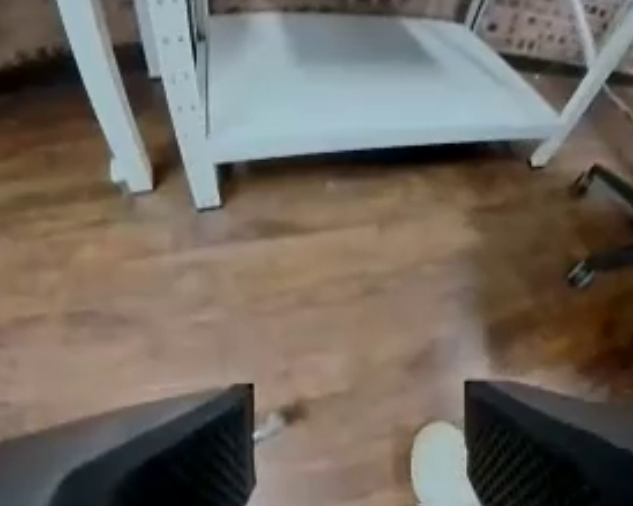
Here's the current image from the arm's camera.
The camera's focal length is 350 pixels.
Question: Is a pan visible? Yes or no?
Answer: No.

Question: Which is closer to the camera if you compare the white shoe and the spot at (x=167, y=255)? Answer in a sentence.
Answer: Of the two, the white shoe and the spot at (x=167, y=255), the one nearest the camera is the white shoe.

